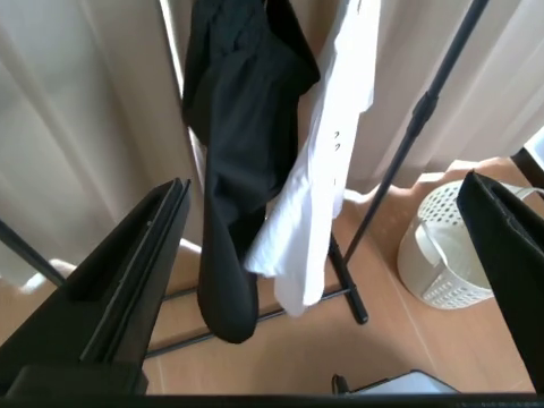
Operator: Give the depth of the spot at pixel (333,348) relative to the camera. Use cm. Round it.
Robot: 121 cm.
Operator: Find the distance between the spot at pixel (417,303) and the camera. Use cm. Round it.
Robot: 129 cm.
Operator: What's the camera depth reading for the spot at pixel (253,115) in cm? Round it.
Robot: 38 cm.
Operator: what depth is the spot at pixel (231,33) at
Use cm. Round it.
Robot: 34 cm.
